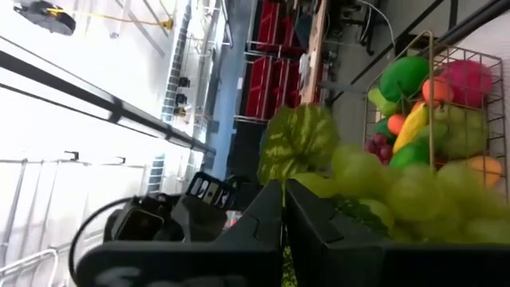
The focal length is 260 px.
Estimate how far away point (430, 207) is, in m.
0.12
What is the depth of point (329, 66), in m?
4.50
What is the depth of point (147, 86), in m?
3.74
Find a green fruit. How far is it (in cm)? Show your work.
Position in the image: (402, 78)
Edges: (392, 65), (418, 91)
Span in the image = sqrt((418 - 392)**2 + (91 - 65)**2) = 37 px
True span ~ 6.1 cm
Depth = focal length * true span / span in the image = 260 * 6.1 / 37 = 42.9 cm
